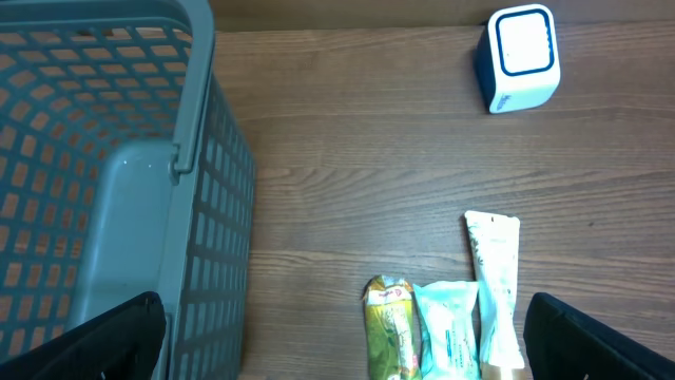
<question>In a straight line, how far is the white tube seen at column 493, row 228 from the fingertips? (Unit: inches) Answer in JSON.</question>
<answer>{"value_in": 16.2}</answer>
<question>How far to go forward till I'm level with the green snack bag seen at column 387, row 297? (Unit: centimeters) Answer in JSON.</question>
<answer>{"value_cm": 24.9}</answer>
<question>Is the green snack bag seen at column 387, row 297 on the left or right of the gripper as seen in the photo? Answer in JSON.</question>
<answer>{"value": "right"}</answer>
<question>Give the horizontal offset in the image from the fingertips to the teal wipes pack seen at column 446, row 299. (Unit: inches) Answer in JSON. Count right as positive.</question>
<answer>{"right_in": 5.3}</answer>
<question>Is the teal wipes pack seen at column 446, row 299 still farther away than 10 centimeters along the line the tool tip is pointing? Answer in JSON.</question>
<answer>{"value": true}</answer>
